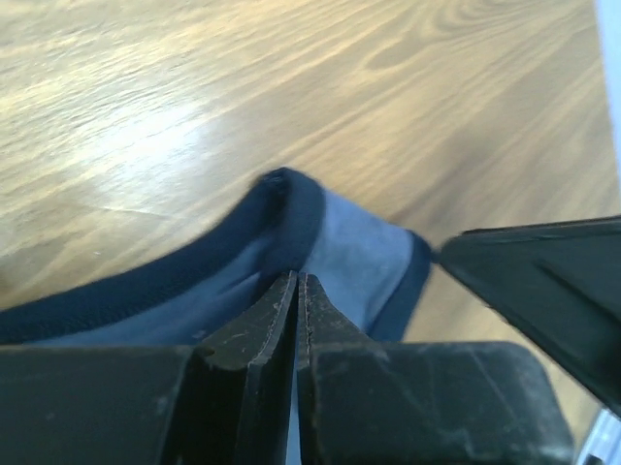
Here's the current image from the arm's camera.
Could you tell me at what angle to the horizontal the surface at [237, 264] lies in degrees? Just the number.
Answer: 4
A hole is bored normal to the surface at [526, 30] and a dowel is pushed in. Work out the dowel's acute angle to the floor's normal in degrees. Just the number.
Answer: 0
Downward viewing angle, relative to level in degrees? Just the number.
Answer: 55
